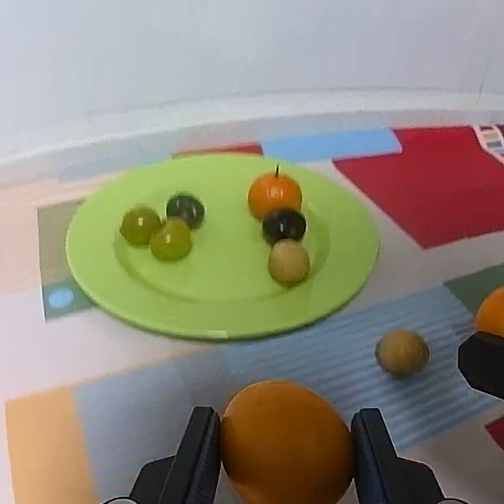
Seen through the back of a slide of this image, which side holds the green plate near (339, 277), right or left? left
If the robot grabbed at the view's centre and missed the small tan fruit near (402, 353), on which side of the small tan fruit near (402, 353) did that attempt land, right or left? left
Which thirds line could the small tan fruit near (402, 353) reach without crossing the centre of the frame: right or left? right
